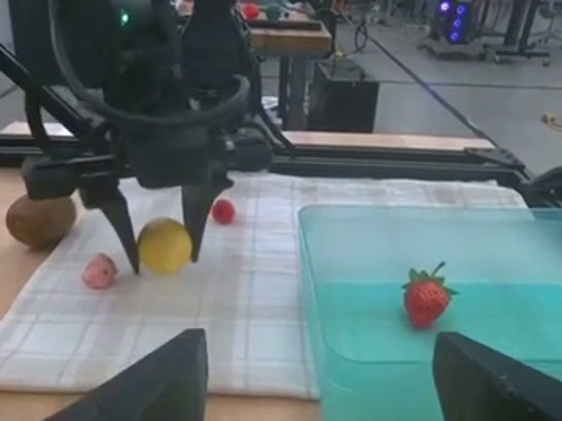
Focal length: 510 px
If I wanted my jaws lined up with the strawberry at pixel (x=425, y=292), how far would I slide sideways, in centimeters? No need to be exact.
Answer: right by 11 cm
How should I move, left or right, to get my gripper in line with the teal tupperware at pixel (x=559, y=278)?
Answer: right
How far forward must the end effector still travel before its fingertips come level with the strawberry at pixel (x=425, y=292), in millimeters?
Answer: 255 mm
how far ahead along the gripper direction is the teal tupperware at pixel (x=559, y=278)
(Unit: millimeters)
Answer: 321 mm
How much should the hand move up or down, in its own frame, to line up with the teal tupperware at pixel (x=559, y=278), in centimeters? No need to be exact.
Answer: down by 10 cm
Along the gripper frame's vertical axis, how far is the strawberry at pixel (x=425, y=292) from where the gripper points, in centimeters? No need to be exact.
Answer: down by 8 cm
